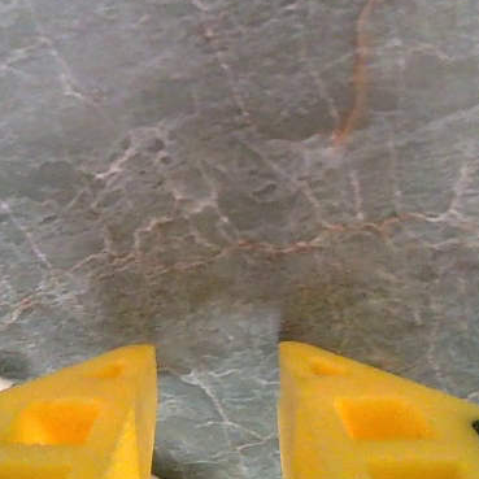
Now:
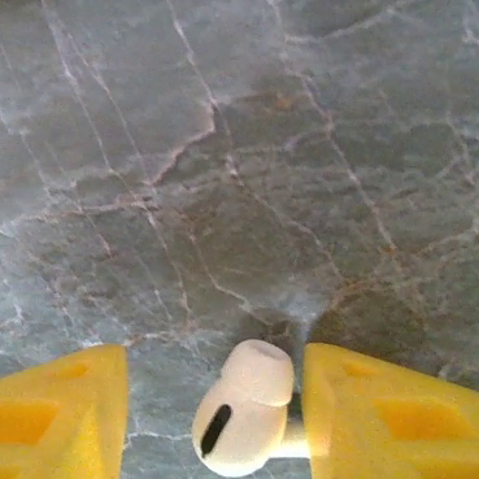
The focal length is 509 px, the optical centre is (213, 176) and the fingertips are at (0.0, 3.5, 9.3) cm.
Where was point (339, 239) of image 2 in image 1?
[6, 260]
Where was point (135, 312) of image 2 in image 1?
out of view
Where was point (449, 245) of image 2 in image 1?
[92, 263]
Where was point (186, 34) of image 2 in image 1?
out of view
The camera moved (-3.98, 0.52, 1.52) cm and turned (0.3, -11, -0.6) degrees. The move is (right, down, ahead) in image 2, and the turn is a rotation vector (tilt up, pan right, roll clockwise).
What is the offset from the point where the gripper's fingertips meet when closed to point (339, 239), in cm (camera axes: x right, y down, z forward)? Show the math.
In image 1: (6, 260)
Lens distortion: small
Corrected for the turn = (6, 260) rotated by (-0.3, 11, 0.6) degrees = (112, 256)
Disparity in x = 112 − 339 = -227 px
Pixels from centre = 112 − 213 = -101 px
Depth = (focal length × move right − pixels from centre × move ahead) ÷ disparity = (509 × (-3.98) − (-101) × 1.52) ÷ (-227) = (-2025.82 − (-153.52)) ÷ (-227) = -1872.3 ÷ (-227) = 8.2 cm
Right of the camera = (x − centre x) × depth ÷ focal length = (339 − 213) × 8.2 ÷ 509 = 2.0 cm
Down from the camera = (y − centre y) × depth ÷ focal length = (239 − 176) × 8.2 ÷ 509 = 1.0 cm
Offset = (right, down, depth) − fingertips = (2.0, 1.0, 8.2) − (0.0, 3.5, 9.3) = (2.0, -2.5, -1.1) cm
Would the fingertips close on that exact spot? no
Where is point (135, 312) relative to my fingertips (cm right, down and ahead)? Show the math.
In image 1: out of view, so can't triangulate
Depth by eye ≈ 10.1 cm
Right of the camera = (x − centre x) × depth ÷ focal length = (135 − 213) × 10.1 ÷ 509 = -1.5 cm
Down from the camera = (y − centre y) × depth ÷ focal length = (312 − 176) × 10.1 ÷ 509 = 2.7 cm
Offset = (right, down, depth) − fingertips = (-1.5, 2.7, 10.1) − (0.0, 3.5, 9.3) = (-1.5, -0.8, 0.8) cm
Would the fingertips close on that exact spot? maybe
